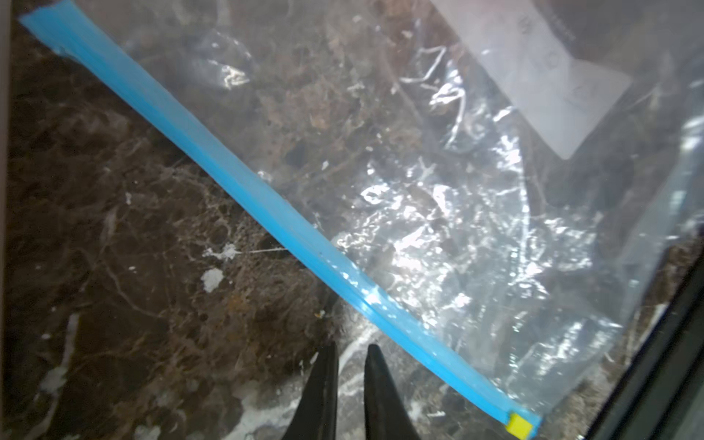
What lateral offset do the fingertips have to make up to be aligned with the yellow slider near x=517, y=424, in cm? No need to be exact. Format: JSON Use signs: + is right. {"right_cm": 9}
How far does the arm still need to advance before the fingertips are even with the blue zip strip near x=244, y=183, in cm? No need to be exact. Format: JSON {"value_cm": 4}
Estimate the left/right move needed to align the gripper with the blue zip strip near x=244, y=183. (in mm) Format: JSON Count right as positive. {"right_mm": -45}
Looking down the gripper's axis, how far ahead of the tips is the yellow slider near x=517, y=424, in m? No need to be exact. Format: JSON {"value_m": 0.01}
